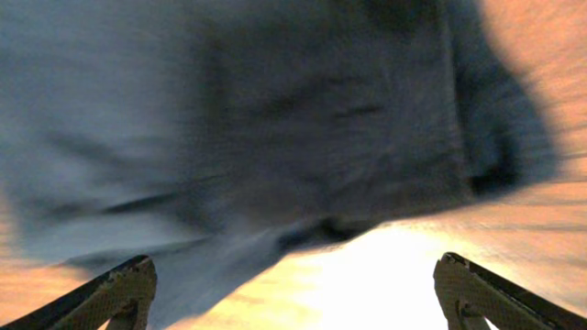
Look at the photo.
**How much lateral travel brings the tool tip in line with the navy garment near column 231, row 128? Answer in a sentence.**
Lining my fingers up with the navy garment near column 231, row 128 takes a sideways move of 1.2 inches to the left.

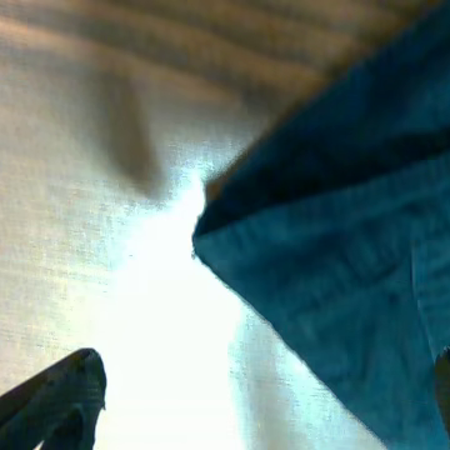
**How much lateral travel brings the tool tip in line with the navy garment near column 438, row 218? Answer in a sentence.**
Lining my fingers up with the navy garment near column 438, row 218 takes a sideways move of 2.4 inches to the right.

